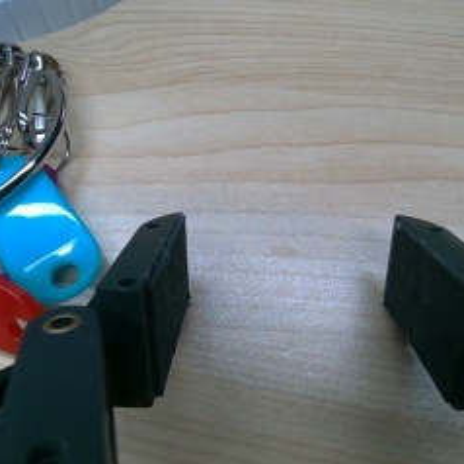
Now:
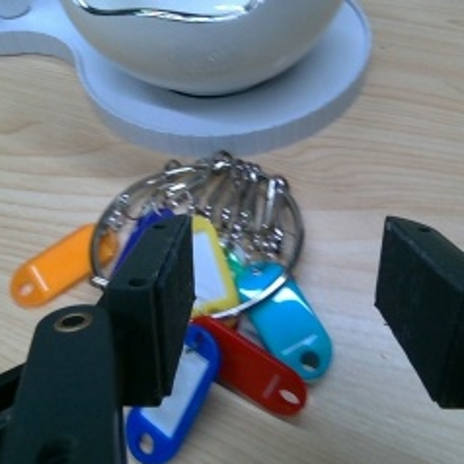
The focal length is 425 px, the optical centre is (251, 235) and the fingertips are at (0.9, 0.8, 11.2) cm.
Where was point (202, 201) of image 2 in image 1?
out of view
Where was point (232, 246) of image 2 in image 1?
out of view
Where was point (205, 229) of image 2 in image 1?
out of view
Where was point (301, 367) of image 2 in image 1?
[49, 286]
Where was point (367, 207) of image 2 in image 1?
[166, 83]
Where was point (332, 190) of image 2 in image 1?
[122, 69]
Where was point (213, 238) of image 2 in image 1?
out of view
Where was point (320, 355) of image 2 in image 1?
[82, 268]
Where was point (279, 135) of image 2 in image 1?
[50, 11]
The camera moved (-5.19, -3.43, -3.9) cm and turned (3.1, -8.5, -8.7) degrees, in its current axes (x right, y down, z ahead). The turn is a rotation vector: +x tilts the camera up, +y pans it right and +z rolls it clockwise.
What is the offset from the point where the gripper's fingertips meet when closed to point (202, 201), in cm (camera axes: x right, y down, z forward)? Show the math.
Same point in image 1: out of view, so can't triangulate
Depth: about 18.9 cm
Right of the camera = (x - centre x) * depth / focal length = (202 - 251) * 18.9 / 425 = -2.2 cm
Down from the camera = (y - centre y) * depth / focal length = (201 - 235) * 18.9 / 425 = -1.5 cm
From the fingertips = (right, down, depth) - fingertips = (-2.2, -1.5, 18.9) - (0.9, 0.8, 11.2) = (-3.1, -2.3, 7.7) cm
Would closing now pinch that exact spot? no
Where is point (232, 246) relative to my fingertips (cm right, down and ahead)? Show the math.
Same point in image 1: out of view, so can't triangulate
Depth: about 17.2 cm
Right of the camera = (x - centre x) * depth / focal length = (232 - 251) * 17.2 / 425 = -0.8 cm
Down from the camera = (y - centre y) * depth / focal length = (246 - 235) * 17.2 / 425 = 0.4 cm
From the fingertips = (right, down, depth) - fingertips = (-0.8, 0.4, 17.2) - (0.9, 0.8, 11.2) = (-1.7, -0.4, 6.0) cm
Would closing now pinch that exact spot? no
